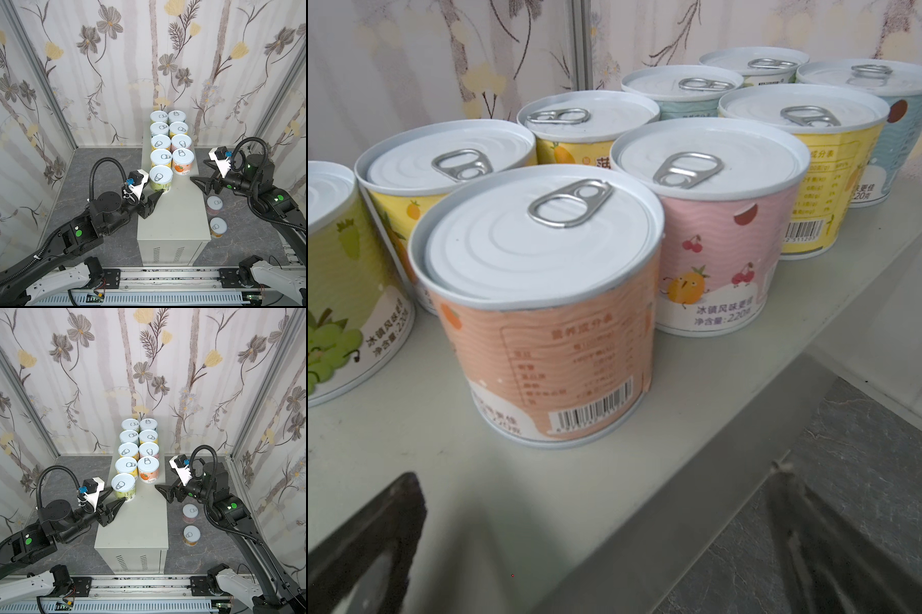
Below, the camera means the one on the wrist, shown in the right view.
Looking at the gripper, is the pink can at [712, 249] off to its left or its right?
right
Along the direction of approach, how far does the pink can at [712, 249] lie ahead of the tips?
about 2.2 inches
